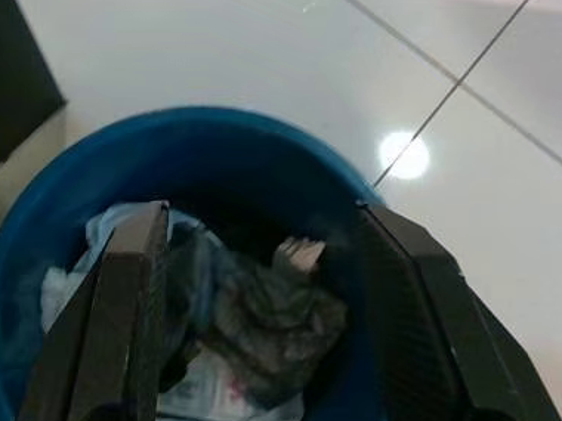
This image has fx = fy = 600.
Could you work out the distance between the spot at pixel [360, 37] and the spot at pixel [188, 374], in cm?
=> 48.2 centimeters
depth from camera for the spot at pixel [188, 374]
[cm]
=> 48.7 centimeters
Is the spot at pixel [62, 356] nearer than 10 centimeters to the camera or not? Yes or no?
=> yes
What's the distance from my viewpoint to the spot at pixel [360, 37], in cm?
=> 76.7 centimeters
